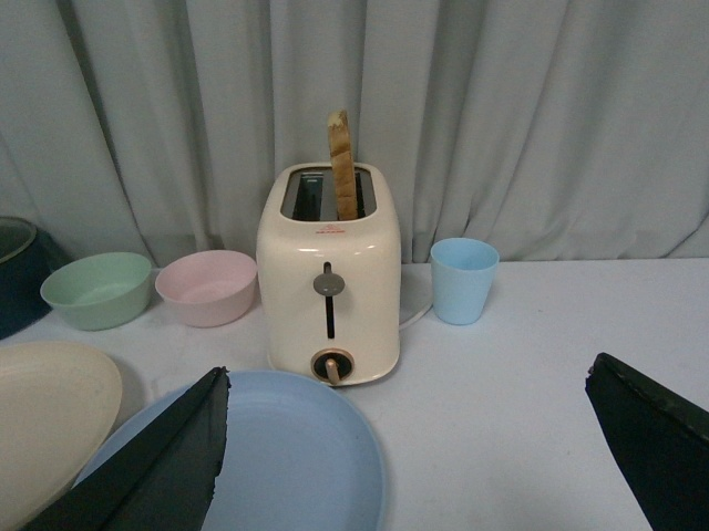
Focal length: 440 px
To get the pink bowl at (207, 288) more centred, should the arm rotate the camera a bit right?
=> No
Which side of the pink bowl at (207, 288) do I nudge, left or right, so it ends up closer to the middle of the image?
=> Left
